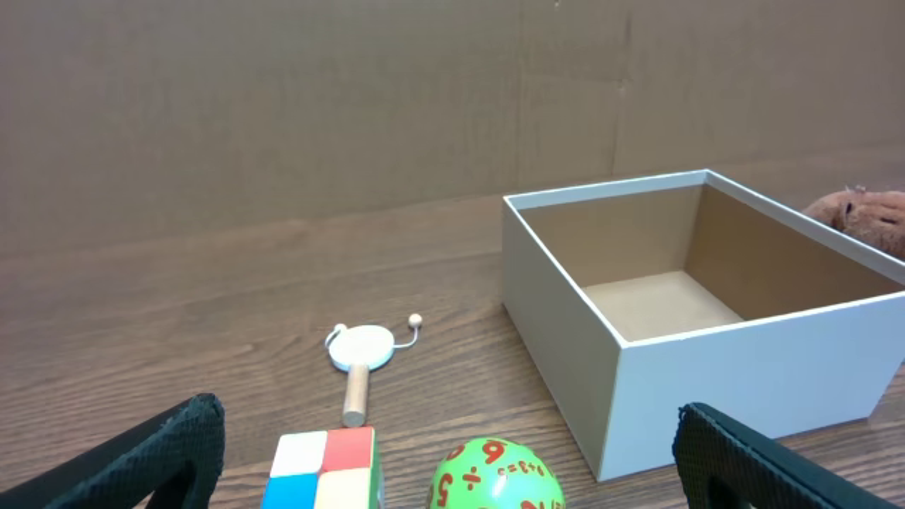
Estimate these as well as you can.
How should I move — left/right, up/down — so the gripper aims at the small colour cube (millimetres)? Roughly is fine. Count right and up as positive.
[-62, -120]
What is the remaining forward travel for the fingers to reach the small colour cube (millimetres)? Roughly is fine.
83
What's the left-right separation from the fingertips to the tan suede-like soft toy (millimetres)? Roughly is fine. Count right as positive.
299
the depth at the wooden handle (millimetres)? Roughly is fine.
315
